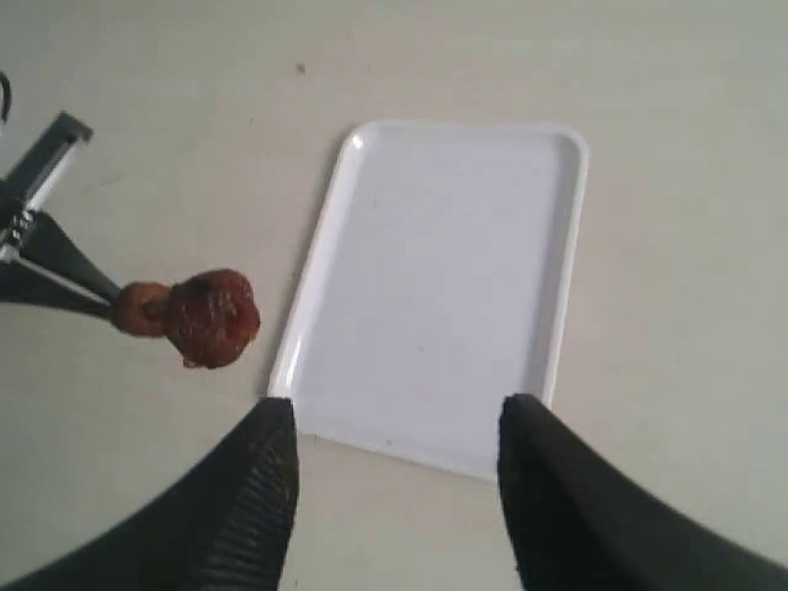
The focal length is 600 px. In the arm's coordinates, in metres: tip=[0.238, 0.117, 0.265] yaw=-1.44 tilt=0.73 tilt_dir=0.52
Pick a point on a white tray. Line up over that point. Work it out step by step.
White tray: pixel (427, 310)
Where the gripper would land: (530, 461)
Error right in the picture ≈ -0.066 m
Error up in the picture ≈ 0.102 m
Picture right, in the arm's axes = (cos(yaw), sin(yaw)) = (cos(-1.44), sin(-1.44)) = (0.130, -0.991)
Picture up, in the arm's axes = (-sin(yaw), cos(yaw)) = (0.991, 0.130)
Move = error right × picture right + error up × picture up = -0.066 × (0.130, -0.991) + 0.102 × (0.991, 0.130) = (0.093, 0.079) m
Target = tip + move = (0.238, 0.117) + (0.093, 0.079) = (0.331, 0.196) m
Length of the move = √(0.093² + 0.079²) = 0.122 m
Lined up before the move (within 0.02 m)? 0.122 ≥ 0.02, so no
